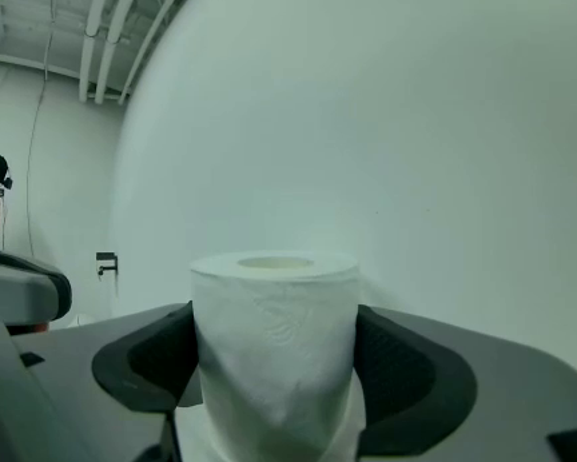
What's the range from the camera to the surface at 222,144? 25.3 cm
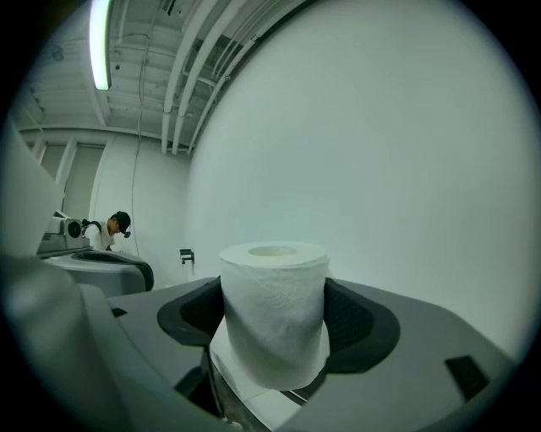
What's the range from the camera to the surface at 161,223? 162.2 cm
